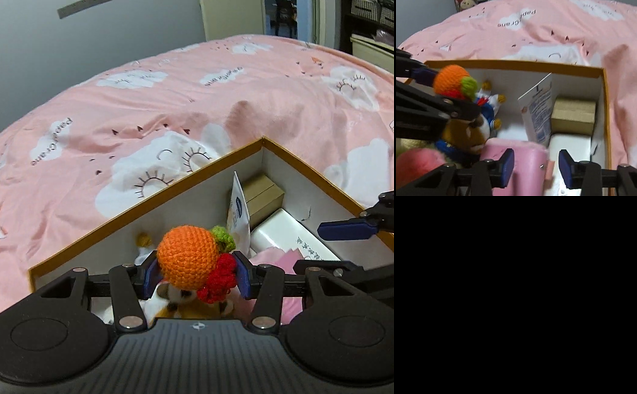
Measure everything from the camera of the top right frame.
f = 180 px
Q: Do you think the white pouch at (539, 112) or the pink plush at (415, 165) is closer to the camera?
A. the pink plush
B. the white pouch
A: A. the pink plush
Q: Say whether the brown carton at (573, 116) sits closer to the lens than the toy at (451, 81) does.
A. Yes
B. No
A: B. No
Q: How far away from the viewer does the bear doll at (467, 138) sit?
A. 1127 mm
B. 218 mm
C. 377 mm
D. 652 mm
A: B. 218 mm
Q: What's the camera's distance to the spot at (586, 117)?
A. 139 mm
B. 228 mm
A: B. 228 mm
